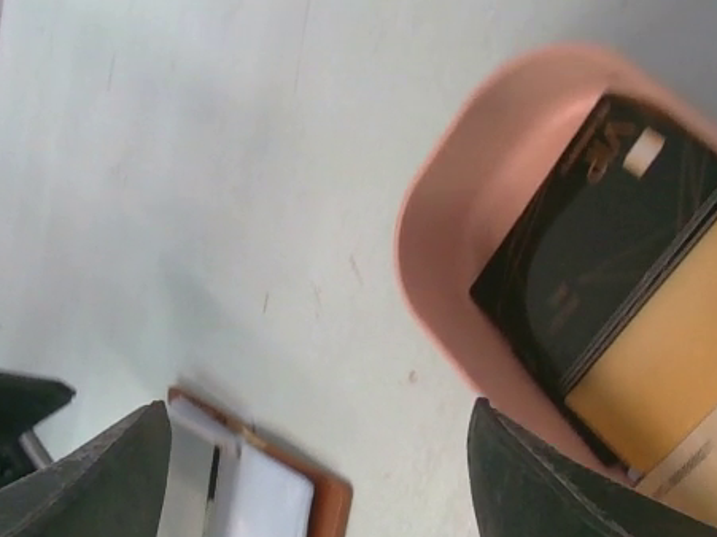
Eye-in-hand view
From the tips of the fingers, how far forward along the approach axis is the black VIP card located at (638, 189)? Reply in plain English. It's 88 mm.
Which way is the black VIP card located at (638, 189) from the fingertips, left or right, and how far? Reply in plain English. Just about 99 mm to the right.
